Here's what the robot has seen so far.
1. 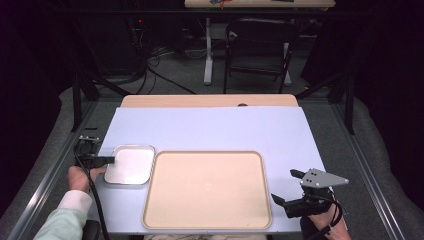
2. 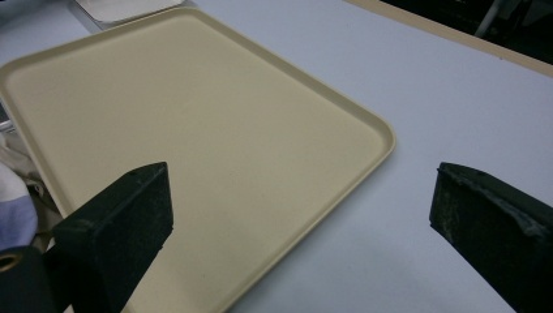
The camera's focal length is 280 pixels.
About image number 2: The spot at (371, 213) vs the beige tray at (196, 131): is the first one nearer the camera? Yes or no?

Yes.

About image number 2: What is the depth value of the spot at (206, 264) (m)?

0.196

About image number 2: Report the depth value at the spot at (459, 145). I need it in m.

0.279

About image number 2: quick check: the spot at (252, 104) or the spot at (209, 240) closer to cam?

spot at (209, 240)

